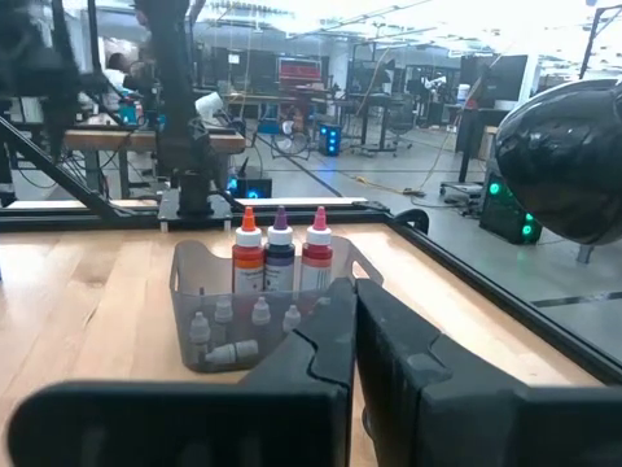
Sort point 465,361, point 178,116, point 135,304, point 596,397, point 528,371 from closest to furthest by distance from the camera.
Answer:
point 596,397
point 465,361
point 528,371
point 135,304
point 178,116

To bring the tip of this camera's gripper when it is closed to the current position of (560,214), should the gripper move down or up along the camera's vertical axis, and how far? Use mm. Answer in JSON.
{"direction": "up", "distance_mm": 32}

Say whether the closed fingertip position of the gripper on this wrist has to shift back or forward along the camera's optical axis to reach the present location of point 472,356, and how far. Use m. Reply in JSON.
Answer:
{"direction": "back", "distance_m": 0.040}

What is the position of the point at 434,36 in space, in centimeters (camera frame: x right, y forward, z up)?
(122.1, 412.2, 193.9)

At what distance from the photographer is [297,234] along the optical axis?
0.755 meters

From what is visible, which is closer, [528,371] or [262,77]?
[528,371]

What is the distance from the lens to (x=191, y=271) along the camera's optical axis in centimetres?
45.5

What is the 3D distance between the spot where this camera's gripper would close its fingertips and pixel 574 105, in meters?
0.266

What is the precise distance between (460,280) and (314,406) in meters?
0.617

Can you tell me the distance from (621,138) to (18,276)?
24.96 inches

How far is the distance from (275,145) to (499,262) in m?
2.247

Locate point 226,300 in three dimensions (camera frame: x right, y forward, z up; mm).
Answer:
(-74, 364, -58)

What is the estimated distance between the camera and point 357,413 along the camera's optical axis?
34.4 cm

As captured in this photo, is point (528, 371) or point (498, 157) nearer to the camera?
point (498, 157)

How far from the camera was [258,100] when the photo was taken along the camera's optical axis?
403.0cm

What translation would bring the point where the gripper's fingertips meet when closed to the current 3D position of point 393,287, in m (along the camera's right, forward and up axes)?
(0.102, 0.465, -0.055)

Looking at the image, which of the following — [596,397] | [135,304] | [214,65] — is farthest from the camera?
[214,65]

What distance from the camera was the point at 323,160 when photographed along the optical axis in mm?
4146

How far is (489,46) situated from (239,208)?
4.070 metres

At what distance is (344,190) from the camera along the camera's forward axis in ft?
10.906

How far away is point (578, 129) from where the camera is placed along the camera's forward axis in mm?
279

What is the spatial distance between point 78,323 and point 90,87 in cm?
25.5

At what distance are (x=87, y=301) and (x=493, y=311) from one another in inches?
19.32

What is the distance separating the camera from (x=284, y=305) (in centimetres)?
38.8

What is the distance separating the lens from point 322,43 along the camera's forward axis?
4.055 m

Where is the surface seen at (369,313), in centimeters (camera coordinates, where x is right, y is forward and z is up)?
(1.2, 8.7, -1.6)

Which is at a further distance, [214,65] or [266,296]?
[214,65]
